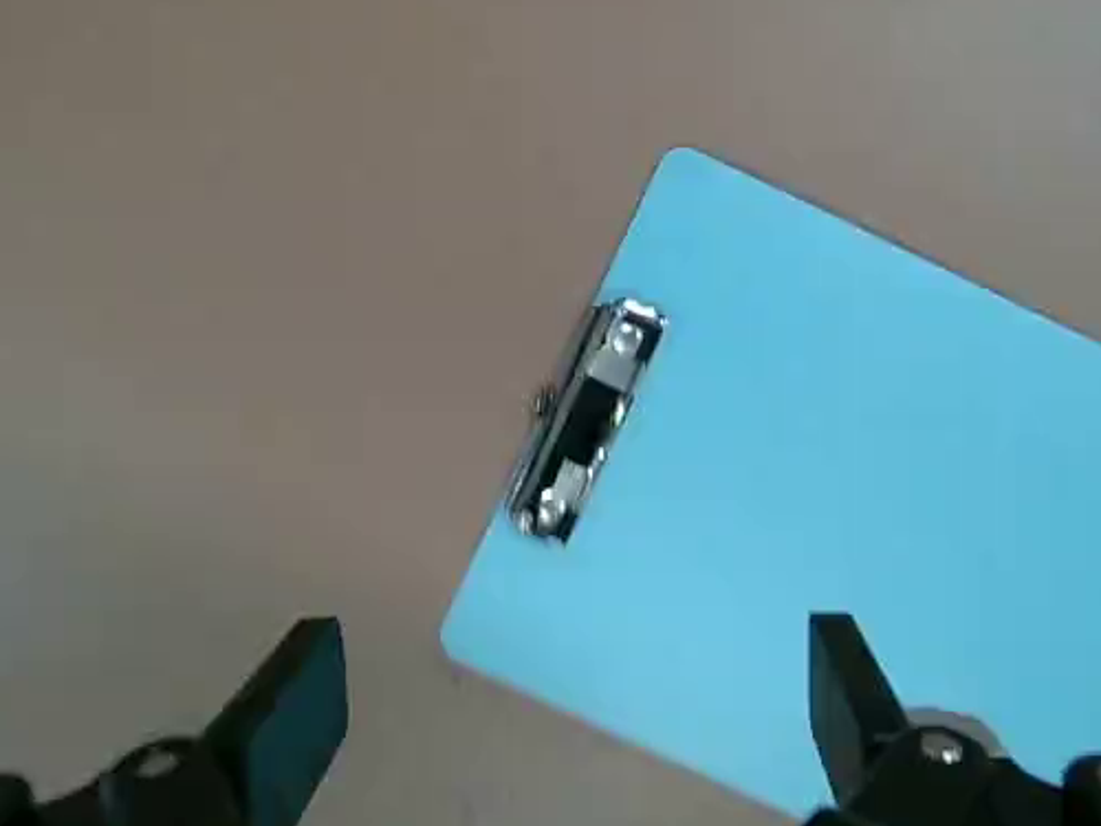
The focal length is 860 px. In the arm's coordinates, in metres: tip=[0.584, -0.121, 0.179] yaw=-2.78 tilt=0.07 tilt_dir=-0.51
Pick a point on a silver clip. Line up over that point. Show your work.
Silver clip: at (580, 410)
Going straight down, the gripper lands at: (632, 441)
Error right in the image ≈ -0.020 m
Error up in the image ≈ 0.012 m
Image right, in the arm's axes = (cos(yaw), sin(yaw)) = (cos(-2.78), sin(-2.78)) = (-0.935, -0.354)
Image up, in the arm's axes = (-sin(yaw), cos(yaw)) = (0.354, -0.935)
Move = error right × image right + error up × image up = -0.020 × (-0.935, -0.354) + 0.012 × (0.354, -0.935) = (0.023, -0.004) m
Goal = tip + move = (0.584, -0.121) + (0.023, -0.004) = (0.607, -0.125) m
Length of the move = √(0.023² + (-0.004)²) = 0.023 m
Lined up before moving (within 0.02 m)? 0.023 ≥ 0.02, so no
